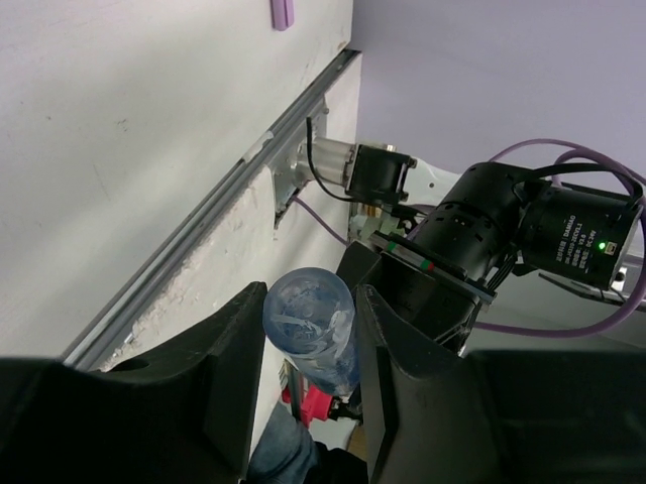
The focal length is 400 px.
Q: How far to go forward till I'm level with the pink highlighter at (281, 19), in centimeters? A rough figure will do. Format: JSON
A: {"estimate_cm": 37}
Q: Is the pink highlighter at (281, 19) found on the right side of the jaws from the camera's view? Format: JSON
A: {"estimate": false}
